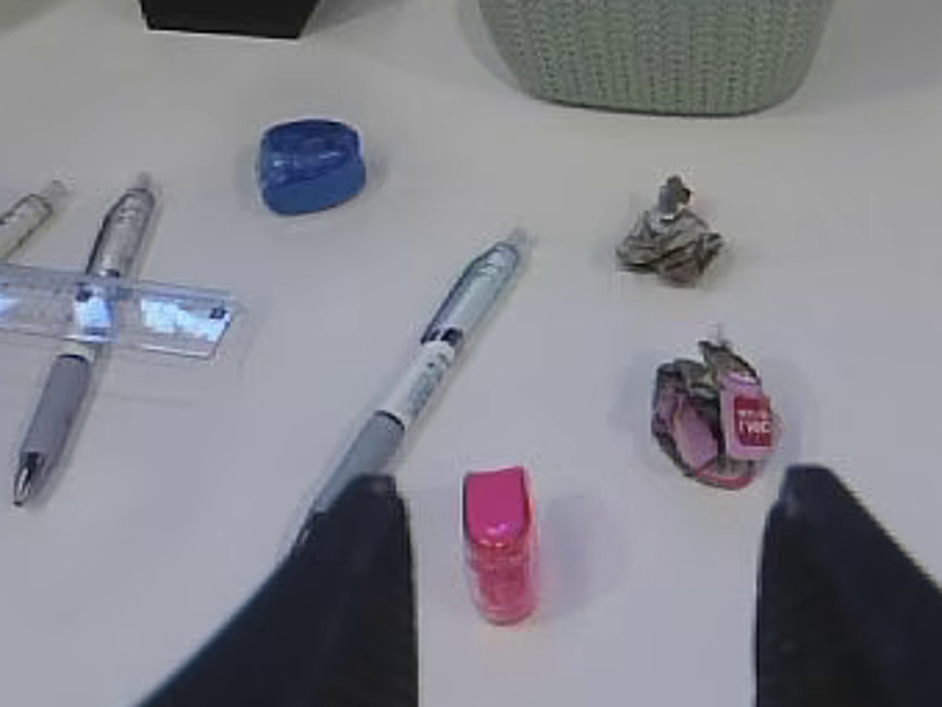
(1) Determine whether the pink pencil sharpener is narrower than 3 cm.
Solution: Yes
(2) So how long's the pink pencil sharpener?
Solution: About 4.3 cm, I think.
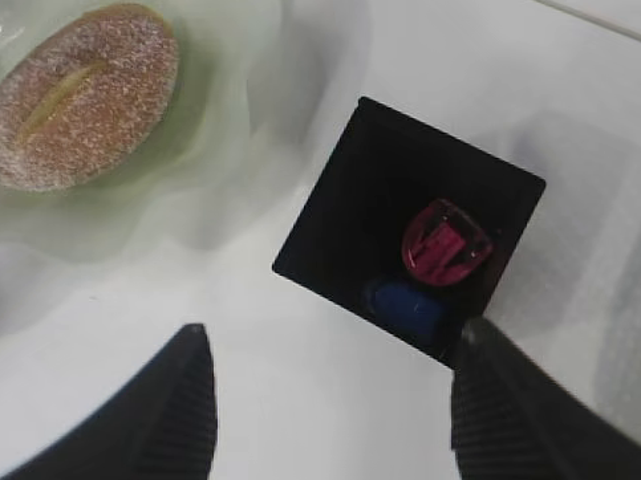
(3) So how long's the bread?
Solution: About 11.3 cm, I think.
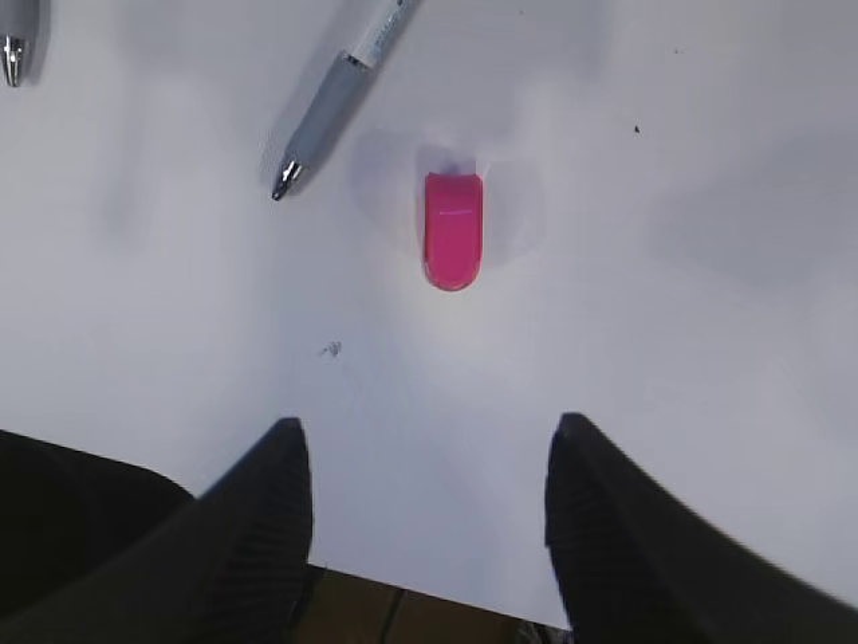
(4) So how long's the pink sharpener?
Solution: About 3.8 cm, I think.
